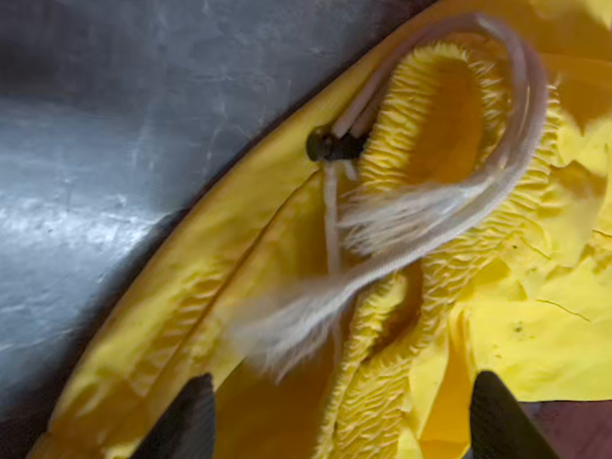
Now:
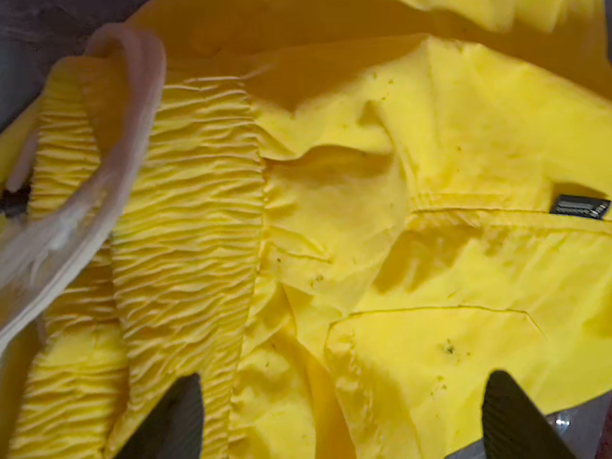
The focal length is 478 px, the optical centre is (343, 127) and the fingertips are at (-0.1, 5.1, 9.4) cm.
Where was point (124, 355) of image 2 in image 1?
[412, 304]
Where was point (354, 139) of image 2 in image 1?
[589, 159]
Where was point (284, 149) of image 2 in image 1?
[560, 158]
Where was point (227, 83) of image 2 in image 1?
[551, 92]
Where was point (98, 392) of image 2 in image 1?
[377, 329]
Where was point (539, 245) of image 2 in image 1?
out of view
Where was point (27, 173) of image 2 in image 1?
[363, 126]
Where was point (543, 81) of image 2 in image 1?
out of view
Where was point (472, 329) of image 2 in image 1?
[543, 319]
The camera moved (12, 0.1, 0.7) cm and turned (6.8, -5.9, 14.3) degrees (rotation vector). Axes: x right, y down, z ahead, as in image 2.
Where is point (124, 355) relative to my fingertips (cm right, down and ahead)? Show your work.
In image 1: (412, 304)
Lens distortion: small
With the camera's turn undone = (412, 304) rotated by (-6.8, 5.9, -14.3) degrees = (520, 346)
Parallax in x = 520 - 124 = 396 px
Pixels from centre = 520 - 343 = 177 px
Depth = (focal length × move right - pixels from centre × move ahead) / parallax = (478 × 12 - 177 × 0.7) / 396 = (5736 - 123.9) / 396 = 5612.1 / 396 = 14.2 cm
Right of the camera ≈ -6.5 cm
Down from the camera ≈ 6.3 cm
From the fingertips = (right, down, depth) - fingertips = (-6.5, 6.3, 14.2) - (-0.1, 5.1, 9.4) = (-6.4, 1.2, 4.8) cm
Would the fingertips close on that exact spot? no
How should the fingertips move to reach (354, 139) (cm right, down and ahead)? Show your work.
In image 1: (589, 159)
Lens distortion: small
With the camera's turn undone = (589, 159) rotated by (-6.8, 5.9, -14.3) degrees = (664, 147)
Parallax in x = 664 - 354 = 310 px
Pixels from centre = 664 - 343 = 321 px
Depth = (focal length × move right - pixels from centre × move ahead) / parallax = (478 × 12 - 321 × 0.7) / 310 = (5736 - 224.7) / 310 = 5511.3 / 310 = 17.8 cm
Right of the camera = (x - centre x) × depth / focal length = (354 - 343) × 17.8 / 478 = 0.4 cm
Down from the camera = (y - centre y) × depth / focal length = (139 - 127) × 17.8 / 478 = 0.4 cm
From the fingertips = (right, down, depth) - fingertips = (0.4, 0.4, 17.8) - (-0.1, 5.1, 9.4) = (0.5, -4.7, 8.4) cm
Would the fingertips close on that exact spot? no
